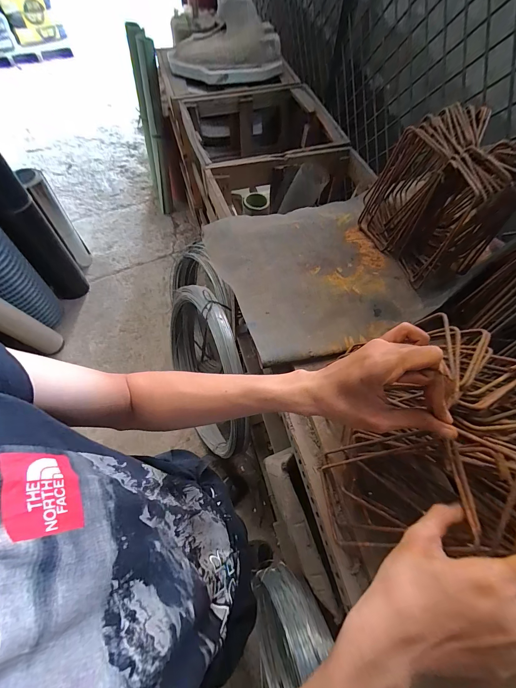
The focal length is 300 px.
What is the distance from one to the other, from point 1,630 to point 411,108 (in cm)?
148.4

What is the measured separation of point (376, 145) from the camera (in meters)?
1.26

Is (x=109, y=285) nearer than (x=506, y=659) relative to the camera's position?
No

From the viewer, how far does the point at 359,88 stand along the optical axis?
1336 mm

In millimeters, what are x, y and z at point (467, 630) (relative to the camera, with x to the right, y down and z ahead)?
(132, 181, 169)

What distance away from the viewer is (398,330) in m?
0.27

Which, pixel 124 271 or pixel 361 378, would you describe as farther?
pixel 124 271

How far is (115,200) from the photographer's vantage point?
2.39 m

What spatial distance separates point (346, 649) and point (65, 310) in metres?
2.04

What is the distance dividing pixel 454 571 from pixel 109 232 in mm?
2479

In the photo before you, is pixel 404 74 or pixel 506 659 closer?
pixel 506 659

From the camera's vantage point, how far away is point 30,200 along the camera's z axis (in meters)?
1.45

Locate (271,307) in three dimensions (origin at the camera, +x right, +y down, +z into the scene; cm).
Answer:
(2.7, -5.8, 54.1)

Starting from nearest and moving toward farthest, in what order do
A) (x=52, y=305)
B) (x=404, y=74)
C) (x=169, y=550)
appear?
(x=169, y=550) < (x=404, y=74) < (x=52, y=305)

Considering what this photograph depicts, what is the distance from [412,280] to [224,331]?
1.840 ft

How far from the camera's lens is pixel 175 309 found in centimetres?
128.2

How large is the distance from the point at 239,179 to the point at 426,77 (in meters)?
0.67

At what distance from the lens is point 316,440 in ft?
1.45

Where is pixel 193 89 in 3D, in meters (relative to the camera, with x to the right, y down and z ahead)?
(-0.282, -1.139, 1.474)

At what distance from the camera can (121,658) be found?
18.4 centimetres

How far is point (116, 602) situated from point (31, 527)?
90mm

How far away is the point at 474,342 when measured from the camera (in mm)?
338

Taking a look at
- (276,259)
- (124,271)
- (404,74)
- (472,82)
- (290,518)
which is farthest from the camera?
(124,271)
